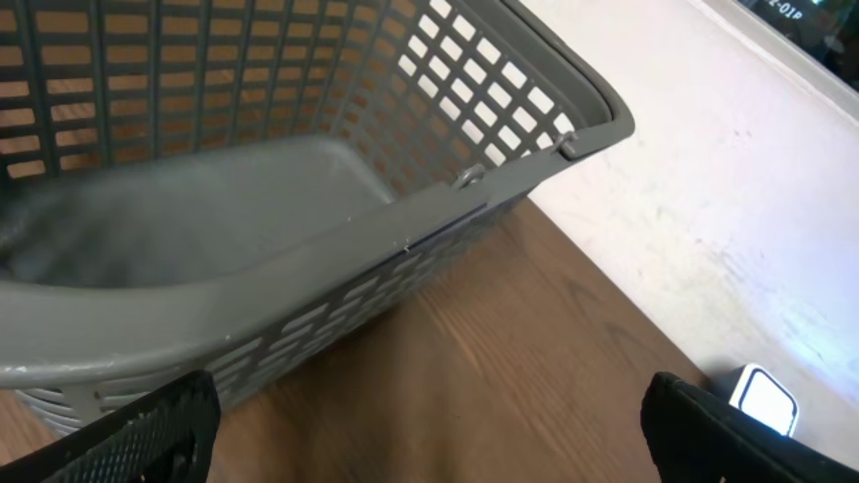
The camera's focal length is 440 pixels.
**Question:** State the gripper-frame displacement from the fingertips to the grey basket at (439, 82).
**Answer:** Travel 0.7 cm to the right, 2.4 cm up and 39.3 cm forward.

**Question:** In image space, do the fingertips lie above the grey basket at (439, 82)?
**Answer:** No.

